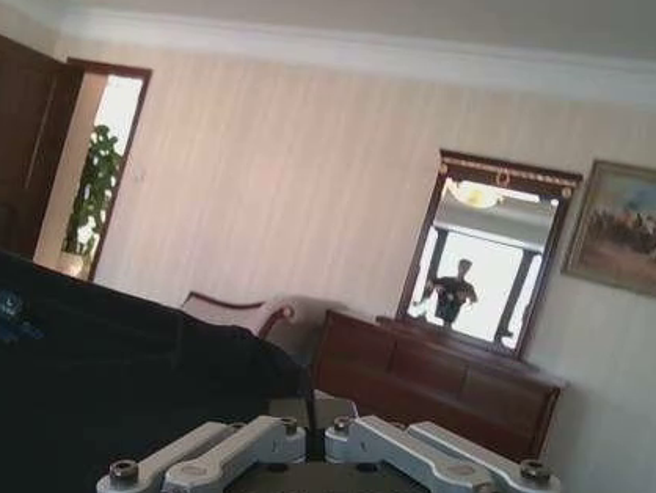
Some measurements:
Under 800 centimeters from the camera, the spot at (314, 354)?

Yep.

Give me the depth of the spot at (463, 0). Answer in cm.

302.5 centimeters.

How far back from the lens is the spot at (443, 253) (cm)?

345.2 centimeters.

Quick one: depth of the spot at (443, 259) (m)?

3.449 meters.

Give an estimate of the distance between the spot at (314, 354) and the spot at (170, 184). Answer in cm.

172.9 centimeters.

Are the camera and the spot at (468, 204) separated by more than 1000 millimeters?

Yep.

